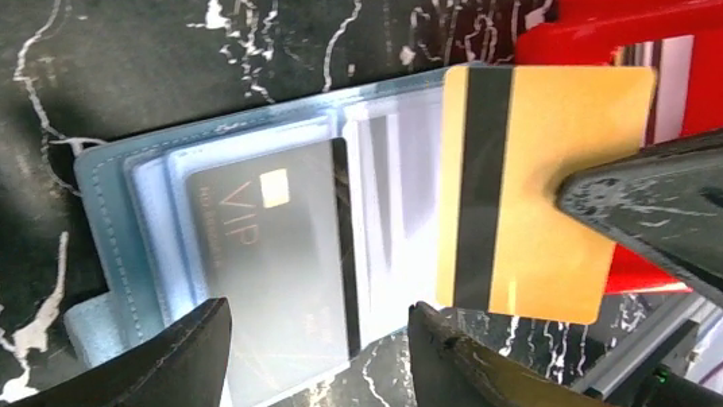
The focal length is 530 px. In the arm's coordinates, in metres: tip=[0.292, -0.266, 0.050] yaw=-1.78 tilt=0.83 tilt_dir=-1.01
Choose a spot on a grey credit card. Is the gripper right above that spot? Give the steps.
Grey credit card: at (271, 214)
Spot straight below the gripper: (266, 283)
Error right in the picture ≈ 0.002 m
Error up in the picture ≈ 0.023 m
Picture right, in the arm's axes = (cos(yaw), sin(yaw)) = (cos(-1.78), sin(-1.78)) = (-0.208, -0.978)
Picture up, in the arm's axes = (-sin(yaw), cos(yaw)) = (0.978, -0.208)
Move = error right × picture right + error up × picture up = 0.002 × (-0.208, -0.978) + 0.023 × (0.978, -0.208) = (0.022, -0.007) m
Target = tip + move = (0.292, -0.266) + (0.022, -0.007) = (0.314, -0.273) m
Length of the move = √(0.022² + (-0.007)²) = 0.023 m
Lined up (within 0.02 m)? 0.023 ≥ 0.02, so no
